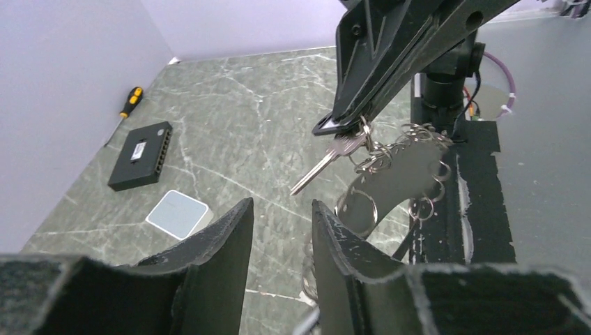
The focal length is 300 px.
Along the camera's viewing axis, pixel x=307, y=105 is 0.630 m out.
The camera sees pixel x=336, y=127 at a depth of 0.153 m.
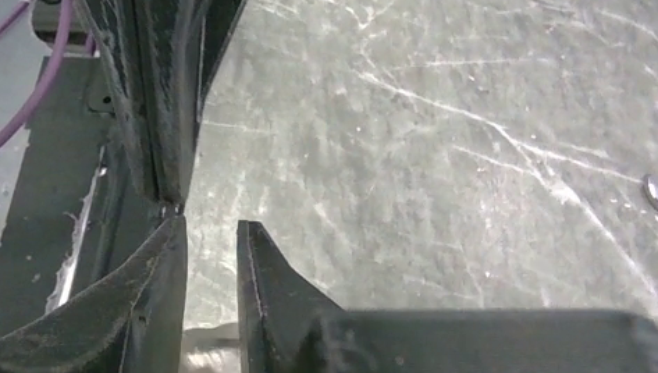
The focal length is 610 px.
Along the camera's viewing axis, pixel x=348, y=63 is 0.472 m out.
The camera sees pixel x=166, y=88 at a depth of 0.128 m.
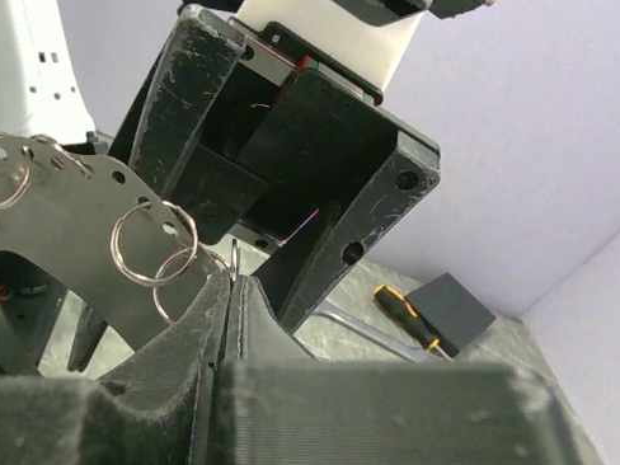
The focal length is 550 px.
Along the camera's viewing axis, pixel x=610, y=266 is 0.872 m out.
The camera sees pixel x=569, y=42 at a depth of 0.698 m.
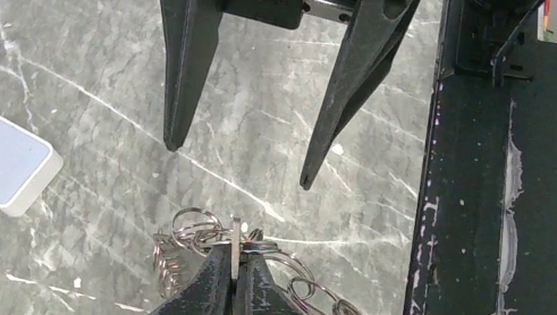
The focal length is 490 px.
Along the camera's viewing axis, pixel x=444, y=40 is 0.480 m out.
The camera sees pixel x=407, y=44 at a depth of 0.483 m.
